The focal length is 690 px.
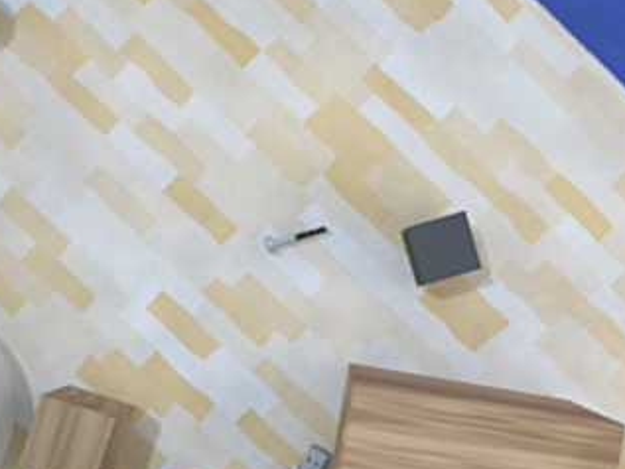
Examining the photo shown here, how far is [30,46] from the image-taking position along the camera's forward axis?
31.7cm

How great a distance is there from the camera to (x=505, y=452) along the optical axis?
0.236 meters

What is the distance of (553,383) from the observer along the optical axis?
0.978 ft

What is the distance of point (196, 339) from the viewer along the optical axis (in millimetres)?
304

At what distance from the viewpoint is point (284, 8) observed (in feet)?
1.035

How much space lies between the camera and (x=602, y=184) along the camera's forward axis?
1.002 feet

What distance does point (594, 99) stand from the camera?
1.013 ft

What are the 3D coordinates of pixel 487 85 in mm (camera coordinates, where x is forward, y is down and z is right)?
(310, -65, 78)

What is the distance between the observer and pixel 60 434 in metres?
0.272

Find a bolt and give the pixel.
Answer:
(290, 239)
